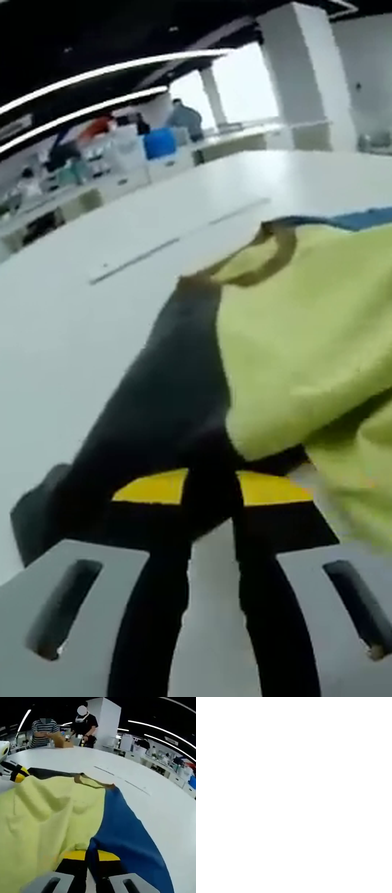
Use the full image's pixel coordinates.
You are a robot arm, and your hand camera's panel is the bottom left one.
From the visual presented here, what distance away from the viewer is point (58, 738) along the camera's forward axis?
952 mm

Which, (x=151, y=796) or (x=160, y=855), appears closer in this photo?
(x=160, y=855)

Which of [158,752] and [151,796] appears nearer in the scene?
[151,796]

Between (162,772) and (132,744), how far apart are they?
2.83 metres

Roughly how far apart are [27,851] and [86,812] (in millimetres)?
126

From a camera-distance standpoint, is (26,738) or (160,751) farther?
(160,751)

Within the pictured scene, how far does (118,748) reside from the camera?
7.229 feet

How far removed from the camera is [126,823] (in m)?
0.17

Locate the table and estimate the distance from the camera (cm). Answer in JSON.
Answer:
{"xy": [170, 825], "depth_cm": 19.6}

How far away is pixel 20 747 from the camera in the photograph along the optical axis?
3.29 meters

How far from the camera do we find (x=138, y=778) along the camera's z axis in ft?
1.41

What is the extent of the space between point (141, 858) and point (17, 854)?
192 mm

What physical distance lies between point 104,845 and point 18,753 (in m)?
1.45

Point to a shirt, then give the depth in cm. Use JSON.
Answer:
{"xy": [130, 838], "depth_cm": 13.8}

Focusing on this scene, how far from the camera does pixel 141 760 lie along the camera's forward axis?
204.3 centimetres

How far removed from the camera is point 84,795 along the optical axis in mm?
218

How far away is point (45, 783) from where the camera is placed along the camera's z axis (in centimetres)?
18.1

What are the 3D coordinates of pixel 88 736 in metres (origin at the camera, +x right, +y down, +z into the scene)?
(-0.135, -0.932, 1.281)

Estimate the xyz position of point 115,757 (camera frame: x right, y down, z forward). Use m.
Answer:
(0.163, -0.345, 0.807)
